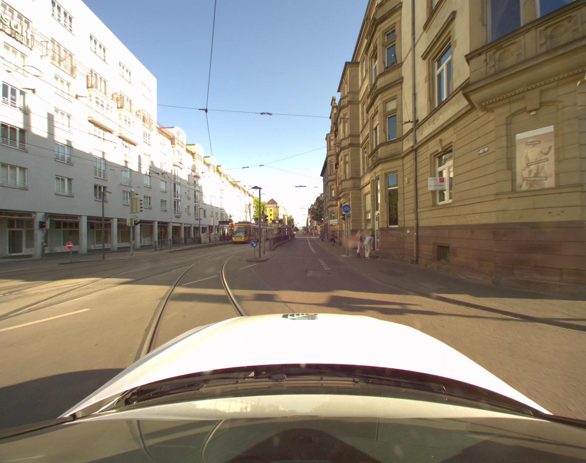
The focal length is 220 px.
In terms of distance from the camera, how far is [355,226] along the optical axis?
19948mm

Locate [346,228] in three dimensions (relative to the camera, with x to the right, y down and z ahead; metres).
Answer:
(5.08, -0.14, 22.59)

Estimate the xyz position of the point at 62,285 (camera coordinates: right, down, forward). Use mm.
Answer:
(-5945, 1375, 5552)

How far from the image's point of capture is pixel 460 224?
7.52 meters

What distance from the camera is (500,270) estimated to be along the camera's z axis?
5965 mm

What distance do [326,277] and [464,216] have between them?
16.8 feet

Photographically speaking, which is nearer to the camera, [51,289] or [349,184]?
[51,289]

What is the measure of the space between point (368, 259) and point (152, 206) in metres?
29.4

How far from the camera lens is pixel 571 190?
510 cm

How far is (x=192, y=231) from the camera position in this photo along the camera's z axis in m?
40.1

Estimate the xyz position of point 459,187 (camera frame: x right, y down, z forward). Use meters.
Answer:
(5.63, -1.48, 7.63)

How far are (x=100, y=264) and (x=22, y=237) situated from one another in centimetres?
1637

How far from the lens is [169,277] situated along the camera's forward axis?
6753 mm

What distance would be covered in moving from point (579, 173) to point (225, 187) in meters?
56.8

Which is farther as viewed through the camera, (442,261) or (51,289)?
(442,261)

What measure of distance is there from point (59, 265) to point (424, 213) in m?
15.9

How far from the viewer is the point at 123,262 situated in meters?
10.4

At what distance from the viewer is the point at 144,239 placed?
28252 mm

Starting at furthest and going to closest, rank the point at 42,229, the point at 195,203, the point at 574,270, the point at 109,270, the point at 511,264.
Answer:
the point at 195,203, the point at 42,229, the point at 109,270, the point at 511,264, the point at 574,270

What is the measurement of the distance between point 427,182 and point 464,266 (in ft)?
12.0

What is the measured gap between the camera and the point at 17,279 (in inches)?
253

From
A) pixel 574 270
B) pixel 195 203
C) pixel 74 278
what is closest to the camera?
pixel 574 270

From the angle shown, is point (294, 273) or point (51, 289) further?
point (294, 273)
